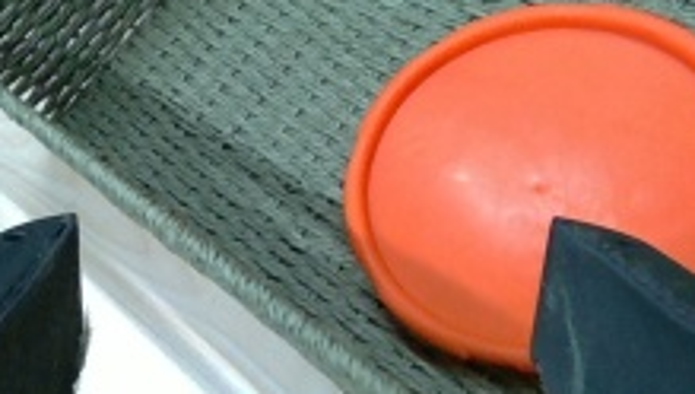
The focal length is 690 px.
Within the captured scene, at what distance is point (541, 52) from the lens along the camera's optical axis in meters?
0.297

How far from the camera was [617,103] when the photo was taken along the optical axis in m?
0.279

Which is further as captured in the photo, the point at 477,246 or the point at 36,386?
the point at 477,246

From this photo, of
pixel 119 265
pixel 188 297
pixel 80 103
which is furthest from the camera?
pixel 80 103

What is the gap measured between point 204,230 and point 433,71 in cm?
13.1

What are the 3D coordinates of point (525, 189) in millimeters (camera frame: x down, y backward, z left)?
(-3, -278, -67)

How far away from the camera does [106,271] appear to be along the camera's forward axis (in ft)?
1.149

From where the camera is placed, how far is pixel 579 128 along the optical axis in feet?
0.921

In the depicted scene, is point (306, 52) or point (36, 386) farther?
point (306, 52)

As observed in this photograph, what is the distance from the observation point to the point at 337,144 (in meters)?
0.334

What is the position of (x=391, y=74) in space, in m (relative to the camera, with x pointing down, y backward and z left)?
(-0.059, -0.342, -0.020)

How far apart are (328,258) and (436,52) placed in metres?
0.101

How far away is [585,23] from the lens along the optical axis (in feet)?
0.963

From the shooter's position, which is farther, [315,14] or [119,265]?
[315,14]

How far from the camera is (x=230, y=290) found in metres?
0.185

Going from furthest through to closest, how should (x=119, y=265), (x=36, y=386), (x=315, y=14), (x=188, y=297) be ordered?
1. (x=315, y=14)
2. (x=119, y=265)
3. (x=188, y=297)
4. (x=36, y=386)

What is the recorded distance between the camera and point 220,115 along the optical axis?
0.366 m

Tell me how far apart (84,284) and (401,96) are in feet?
0.628

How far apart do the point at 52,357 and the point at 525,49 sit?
0.257 meters

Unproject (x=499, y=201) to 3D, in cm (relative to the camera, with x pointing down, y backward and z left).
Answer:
(0.2, -27.7, -5.7)

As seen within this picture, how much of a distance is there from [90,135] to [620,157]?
0.281 metres

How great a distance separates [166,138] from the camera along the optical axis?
37.3 centimetres

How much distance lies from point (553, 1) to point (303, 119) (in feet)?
0.413
